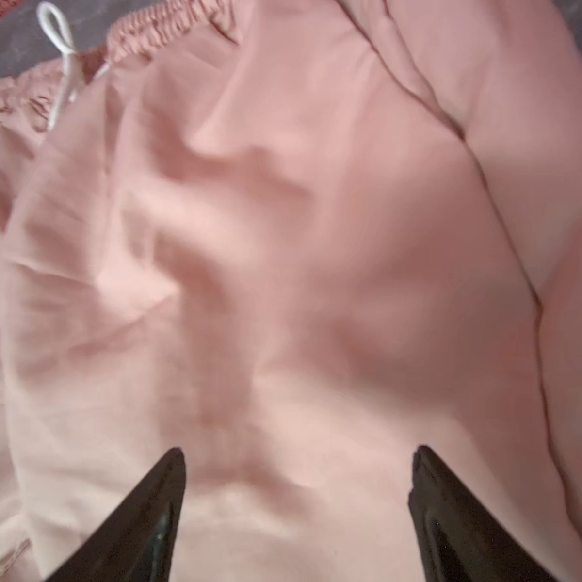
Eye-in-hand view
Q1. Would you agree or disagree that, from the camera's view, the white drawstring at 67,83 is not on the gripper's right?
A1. agree

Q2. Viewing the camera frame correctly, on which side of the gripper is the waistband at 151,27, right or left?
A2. left

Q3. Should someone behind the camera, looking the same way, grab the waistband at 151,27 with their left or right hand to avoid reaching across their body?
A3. left

